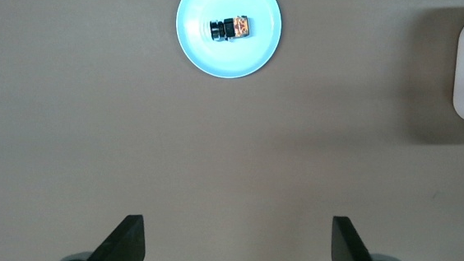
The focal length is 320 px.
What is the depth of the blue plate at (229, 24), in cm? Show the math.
Actual span ≈ 18.6 cm
Edge pixels: (176, 24), (280, 24)
Span in pixels = 280 − 176 = 104 px
Distance = focal length × actual span ÷ span in pixels = 320 × 18.6 ÷ 104 = 57.2 cm
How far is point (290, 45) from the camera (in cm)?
58.9
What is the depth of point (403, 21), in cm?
58.1
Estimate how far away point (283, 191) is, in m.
0.643
